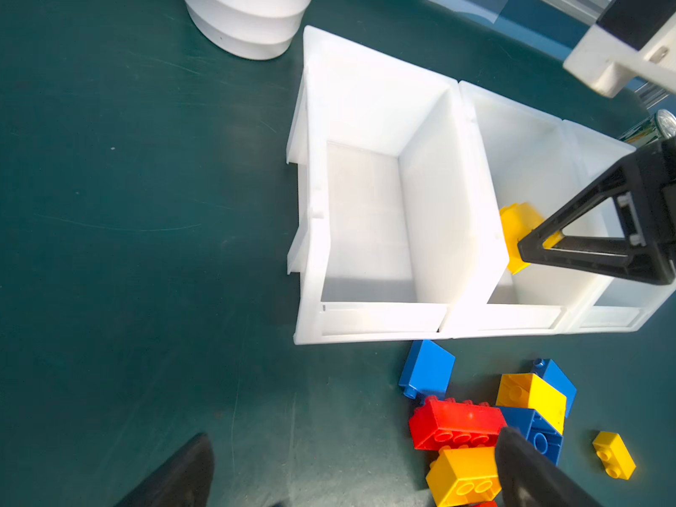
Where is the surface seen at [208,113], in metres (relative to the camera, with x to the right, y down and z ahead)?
(-0.100, -0.100, 0.234)

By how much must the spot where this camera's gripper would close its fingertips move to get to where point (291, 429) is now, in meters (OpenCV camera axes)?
(-0.033, 0.048, 0.087)

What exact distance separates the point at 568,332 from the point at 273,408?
25.9cm

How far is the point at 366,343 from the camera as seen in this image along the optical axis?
0.212m

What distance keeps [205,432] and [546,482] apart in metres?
0.169

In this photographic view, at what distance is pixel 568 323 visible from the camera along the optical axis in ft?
0.770

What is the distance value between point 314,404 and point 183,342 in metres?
0.090

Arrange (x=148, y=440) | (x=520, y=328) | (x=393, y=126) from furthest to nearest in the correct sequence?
(x=393, y=126) > (x=520, y=328) > (x=148, y=440)

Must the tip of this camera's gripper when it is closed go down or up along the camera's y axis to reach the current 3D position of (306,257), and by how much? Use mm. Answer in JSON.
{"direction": "up", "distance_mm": 55}

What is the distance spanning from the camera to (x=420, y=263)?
0.235m

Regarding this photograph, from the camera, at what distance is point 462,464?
17.4 cm

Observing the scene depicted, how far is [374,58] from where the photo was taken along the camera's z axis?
0.668 feet

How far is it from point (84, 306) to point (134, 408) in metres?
0.061

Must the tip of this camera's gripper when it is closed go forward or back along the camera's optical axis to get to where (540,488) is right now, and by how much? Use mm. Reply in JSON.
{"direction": "back", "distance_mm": 28}

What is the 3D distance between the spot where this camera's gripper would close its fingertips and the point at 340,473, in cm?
11.6

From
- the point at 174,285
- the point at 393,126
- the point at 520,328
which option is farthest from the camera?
the point at 393,126

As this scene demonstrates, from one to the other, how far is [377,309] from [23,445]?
0.191 m

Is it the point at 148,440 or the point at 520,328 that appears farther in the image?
the point at 520,328

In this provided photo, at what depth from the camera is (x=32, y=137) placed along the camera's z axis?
0.190 m

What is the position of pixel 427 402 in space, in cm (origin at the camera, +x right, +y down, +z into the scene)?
(6.3, 9.7, 18.8)

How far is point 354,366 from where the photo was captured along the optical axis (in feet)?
0.666

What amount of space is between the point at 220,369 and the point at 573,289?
0.911 feet

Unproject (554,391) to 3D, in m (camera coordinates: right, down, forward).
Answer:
(0.181, 0.107, 0.219)

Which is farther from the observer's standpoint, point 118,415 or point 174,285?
point 174,285

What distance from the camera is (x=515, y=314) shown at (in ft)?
0.707

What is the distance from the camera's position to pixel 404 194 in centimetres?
26.7

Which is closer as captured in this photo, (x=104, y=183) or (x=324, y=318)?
(x=324, y=318)
